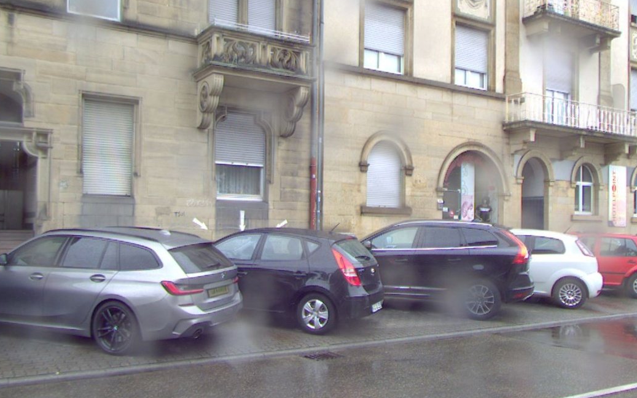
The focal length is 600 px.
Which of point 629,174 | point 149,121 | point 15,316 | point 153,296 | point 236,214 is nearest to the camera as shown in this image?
point 153,296

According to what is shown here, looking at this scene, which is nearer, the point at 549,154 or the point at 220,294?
the point at 220,294

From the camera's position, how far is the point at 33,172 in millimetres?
12500

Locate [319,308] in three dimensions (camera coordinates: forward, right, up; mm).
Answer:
(8868, 3, -1552)

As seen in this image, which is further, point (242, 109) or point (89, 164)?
point (242, 109)

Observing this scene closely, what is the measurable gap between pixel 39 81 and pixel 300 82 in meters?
5.85

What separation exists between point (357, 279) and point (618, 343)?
8.19 meters

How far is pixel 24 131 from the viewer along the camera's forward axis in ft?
40.8

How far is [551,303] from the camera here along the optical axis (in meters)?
12.5

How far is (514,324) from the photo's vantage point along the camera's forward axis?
10.4 meters

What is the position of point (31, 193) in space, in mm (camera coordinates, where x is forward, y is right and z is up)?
(15061, -7244, 140)

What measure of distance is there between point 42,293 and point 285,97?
892cm

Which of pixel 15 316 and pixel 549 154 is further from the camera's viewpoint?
pixel 549 154

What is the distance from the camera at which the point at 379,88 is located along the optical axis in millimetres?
17359

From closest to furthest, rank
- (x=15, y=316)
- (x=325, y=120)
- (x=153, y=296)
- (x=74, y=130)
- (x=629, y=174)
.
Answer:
1. (x=153, y=296)
2. (x=15, y=316)
3. (x=74, y=130)
4. (x=325, y=120)
5. (x=629, y=174)

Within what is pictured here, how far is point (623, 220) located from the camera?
77.5ft

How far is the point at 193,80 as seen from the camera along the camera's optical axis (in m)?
14.3

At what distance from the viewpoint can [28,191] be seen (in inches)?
587

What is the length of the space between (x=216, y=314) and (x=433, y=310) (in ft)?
15.2

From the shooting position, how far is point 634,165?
24238mm

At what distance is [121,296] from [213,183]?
25.6ft

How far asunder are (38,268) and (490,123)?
51.0 ft

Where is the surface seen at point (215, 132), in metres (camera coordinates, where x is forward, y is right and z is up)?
(14.81, -2.54, 1.56)
